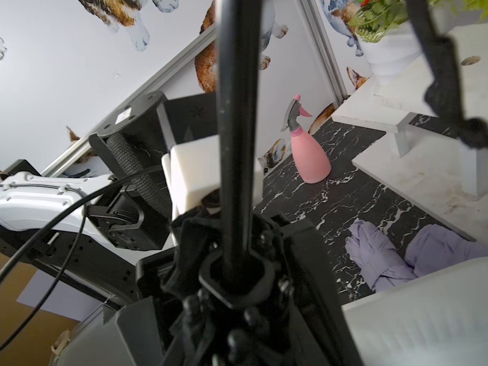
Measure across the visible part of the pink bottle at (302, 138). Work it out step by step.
Real size ≈ 20.0 cm
Opposite edges: (289, 105), (319, 180)
Size in pixels = √((319 - 289)² + (180 - 105)²) = 81 px
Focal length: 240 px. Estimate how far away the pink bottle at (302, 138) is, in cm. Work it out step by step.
Distance from the camera = focal length · real size / size in pixels = 240 · 20.0 / 81 = 59.3 cm
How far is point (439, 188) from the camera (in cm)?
43.2
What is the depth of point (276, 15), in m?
0.71
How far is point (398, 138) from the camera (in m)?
0.50
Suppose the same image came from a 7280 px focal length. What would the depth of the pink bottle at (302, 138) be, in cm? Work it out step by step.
Distance from the camera = focal length · real size / size in pixels = 7280 · 20.0 / 81 = 1797.5 cm
